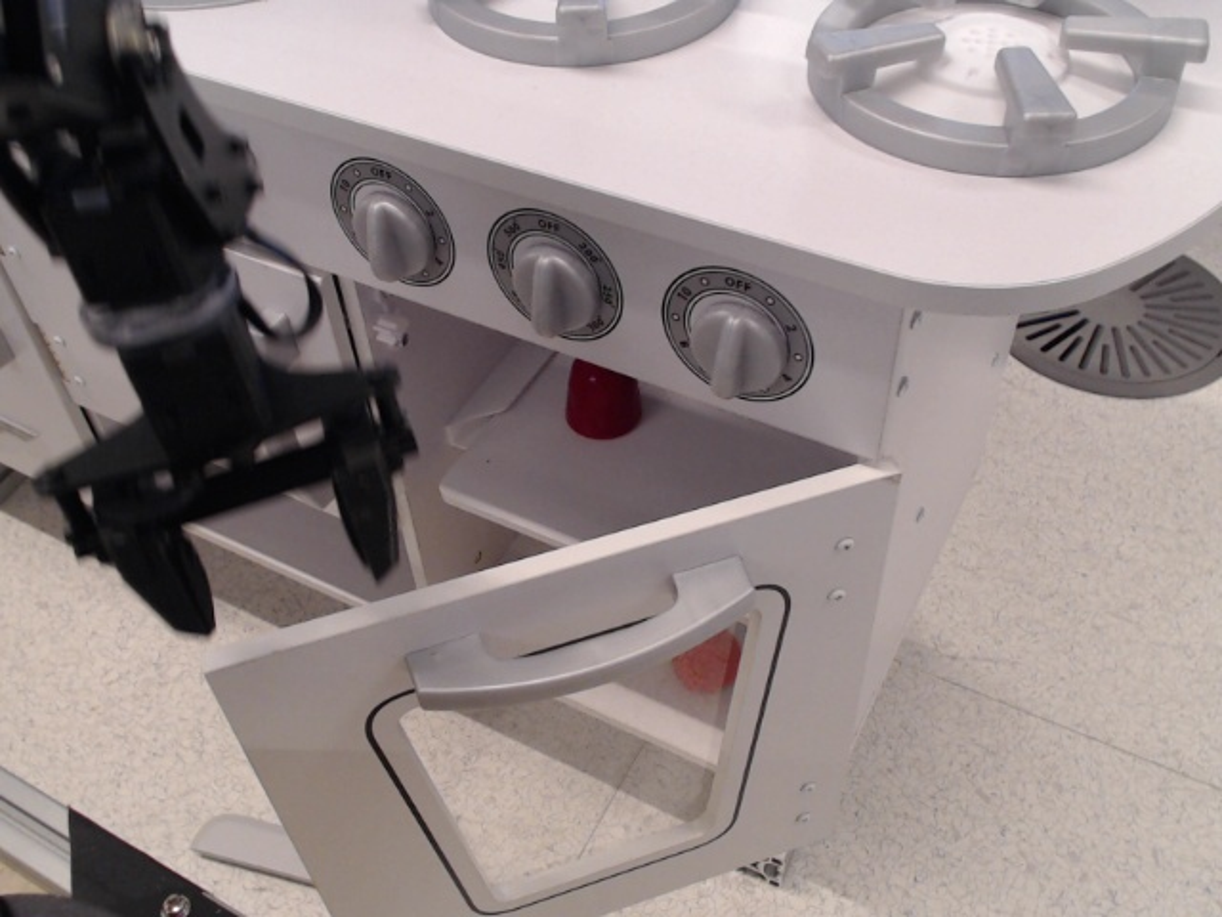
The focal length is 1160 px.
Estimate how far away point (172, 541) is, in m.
0.347
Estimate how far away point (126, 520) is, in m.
0.327
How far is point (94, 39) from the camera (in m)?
0.241
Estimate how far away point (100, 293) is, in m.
0.288
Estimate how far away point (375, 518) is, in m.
0.351
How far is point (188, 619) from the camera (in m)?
0.351
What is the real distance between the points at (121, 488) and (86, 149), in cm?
9.5
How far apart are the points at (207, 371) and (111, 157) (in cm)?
5.7
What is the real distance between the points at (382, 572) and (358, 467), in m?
0.045
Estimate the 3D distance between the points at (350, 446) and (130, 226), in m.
0.090
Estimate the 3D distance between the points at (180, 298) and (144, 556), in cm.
8.4
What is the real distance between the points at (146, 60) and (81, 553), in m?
0.147
